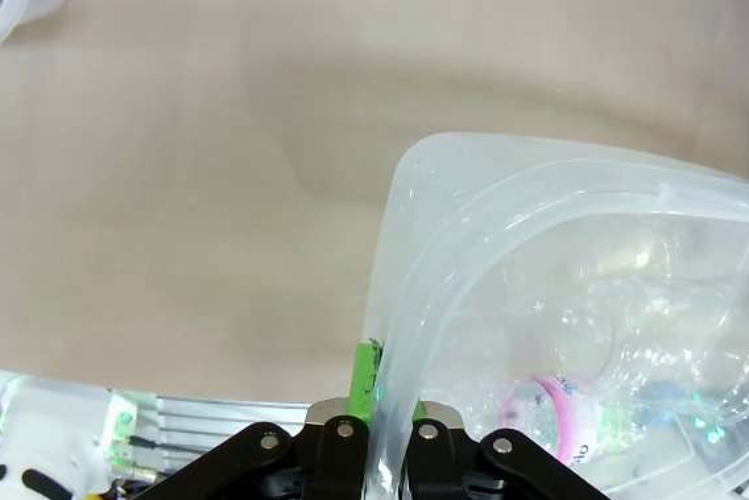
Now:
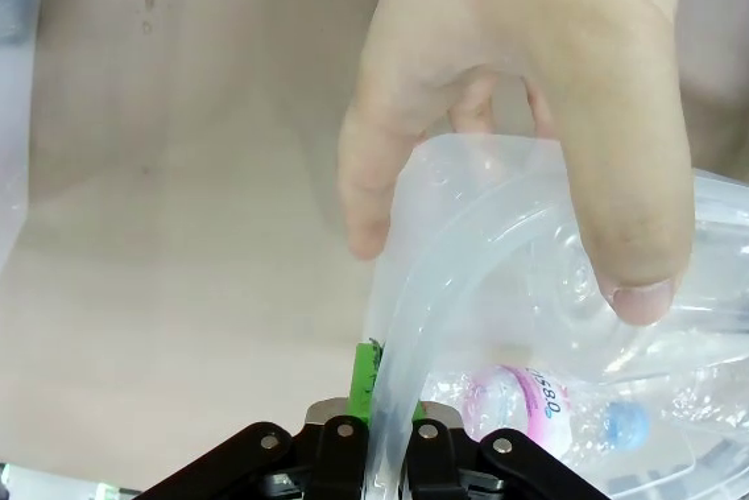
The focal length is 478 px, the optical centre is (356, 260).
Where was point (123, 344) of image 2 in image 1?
[141, 150]
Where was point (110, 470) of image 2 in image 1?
[114, 358]
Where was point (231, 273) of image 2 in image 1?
[261, 48]
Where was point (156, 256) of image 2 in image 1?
[187, 33]
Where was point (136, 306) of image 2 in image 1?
[161, 96]
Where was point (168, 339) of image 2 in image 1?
[190, 137]
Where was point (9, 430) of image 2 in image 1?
[4, 309]
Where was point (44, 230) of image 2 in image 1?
[79, 18]
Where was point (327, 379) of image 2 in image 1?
[363, 189]
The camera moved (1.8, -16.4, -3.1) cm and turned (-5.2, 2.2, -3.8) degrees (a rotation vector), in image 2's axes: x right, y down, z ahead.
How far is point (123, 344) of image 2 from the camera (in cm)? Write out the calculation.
Match in image 1: (141, 150)
Lens distortion: too large to triangulate
Estimated depth: about 30.0 cm
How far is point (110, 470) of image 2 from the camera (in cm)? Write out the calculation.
Match in image 1: (114, 358)
Lens distortion: too large to triangulate
Estimated depth: about 37.9 cm
